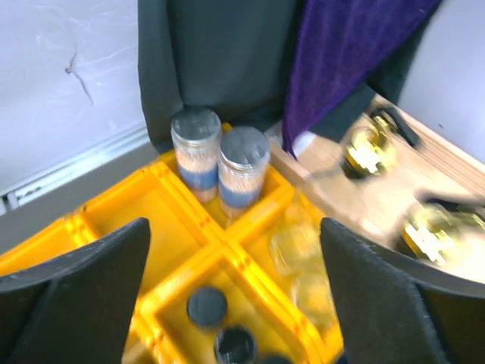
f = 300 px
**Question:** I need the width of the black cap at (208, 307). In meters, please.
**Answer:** 0.038

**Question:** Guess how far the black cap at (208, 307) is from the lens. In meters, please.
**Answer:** 0.289

